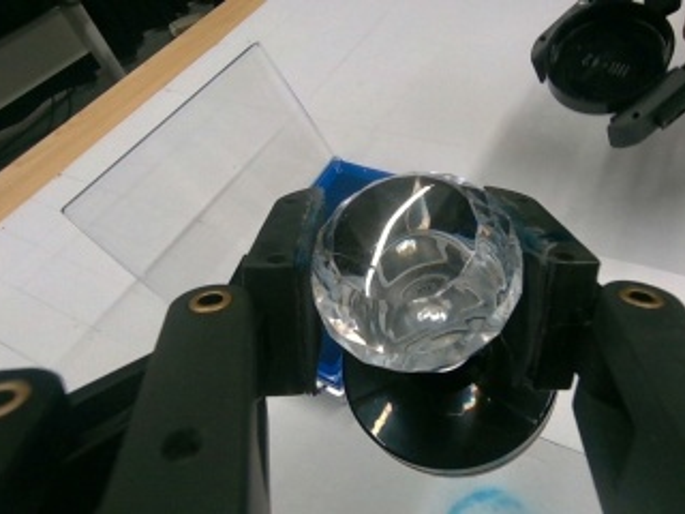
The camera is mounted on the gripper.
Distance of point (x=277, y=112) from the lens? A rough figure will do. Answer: 0.27 m
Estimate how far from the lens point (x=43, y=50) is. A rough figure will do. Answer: 1.55 m
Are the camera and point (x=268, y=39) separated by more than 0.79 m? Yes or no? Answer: no
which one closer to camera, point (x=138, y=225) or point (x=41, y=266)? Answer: point (x=138, y=225)
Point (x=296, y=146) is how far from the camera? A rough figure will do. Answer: 0.29 m
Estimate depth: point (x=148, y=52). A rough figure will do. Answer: 1.99 m
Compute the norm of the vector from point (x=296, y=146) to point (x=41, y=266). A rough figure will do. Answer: 0.19 m
